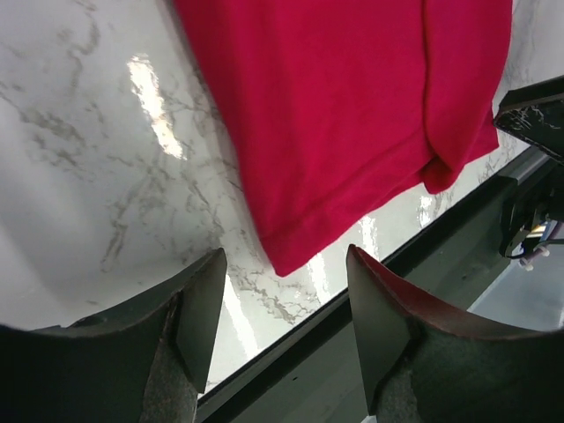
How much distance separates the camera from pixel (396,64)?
178 millimeters

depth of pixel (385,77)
176 millimeters

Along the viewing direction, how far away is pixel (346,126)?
170 millimeters

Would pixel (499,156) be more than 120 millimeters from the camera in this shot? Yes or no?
yes

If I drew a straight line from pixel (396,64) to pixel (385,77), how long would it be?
10 millimeters

